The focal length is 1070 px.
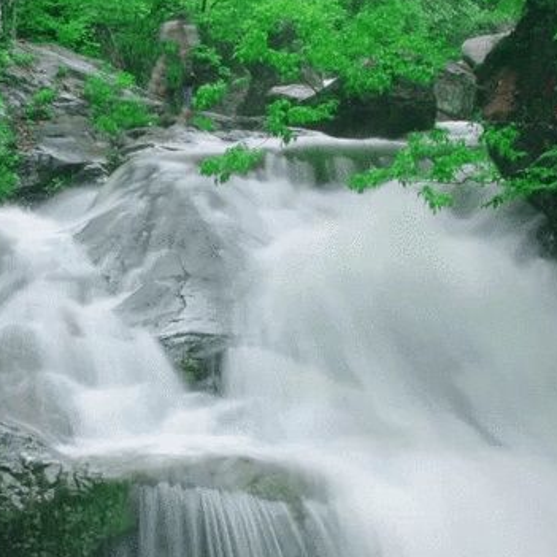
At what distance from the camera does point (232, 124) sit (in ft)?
65.1

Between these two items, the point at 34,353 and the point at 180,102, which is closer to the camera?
the point at 34,353

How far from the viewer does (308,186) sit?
526 inches

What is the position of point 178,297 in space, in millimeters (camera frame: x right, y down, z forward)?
(-977, 186, 10406)

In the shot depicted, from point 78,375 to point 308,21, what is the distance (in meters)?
6.87

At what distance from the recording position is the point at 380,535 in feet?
24.8

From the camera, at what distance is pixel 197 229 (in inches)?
454

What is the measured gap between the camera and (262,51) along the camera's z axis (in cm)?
1163

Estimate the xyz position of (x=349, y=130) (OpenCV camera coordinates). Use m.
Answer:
(1.10, -2.30, 16.90)

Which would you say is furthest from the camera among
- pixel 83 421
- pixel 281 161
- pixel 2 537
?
pixel 281 161

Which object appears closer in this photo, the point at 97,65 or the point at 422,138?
the point at 422,138

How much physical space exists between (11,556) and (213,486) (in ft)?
4.81

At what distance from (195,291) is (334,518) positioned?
3.56 meters

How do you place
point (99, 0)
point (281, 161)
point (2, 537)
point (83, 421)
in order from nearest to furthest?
1. point (2, 537)
2. point (83, 421)
3. point (281, 161)
4. point (99, 0)

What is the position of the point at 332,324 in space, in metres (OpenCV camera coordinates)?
(0.52, 0.45, 10.63)

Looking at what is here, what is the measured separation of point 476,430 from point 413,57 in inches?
153

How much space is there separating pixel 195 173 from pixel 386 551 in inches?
252

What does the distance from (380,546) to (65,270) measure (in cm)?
533

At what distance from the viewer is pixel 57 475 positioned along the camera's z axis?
7.32 meters

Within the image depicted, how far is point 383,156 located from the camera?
1401cm

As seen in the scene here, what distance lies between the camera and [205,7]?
1789cm

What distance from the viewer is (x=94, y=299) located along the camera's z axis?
10758 millimetres
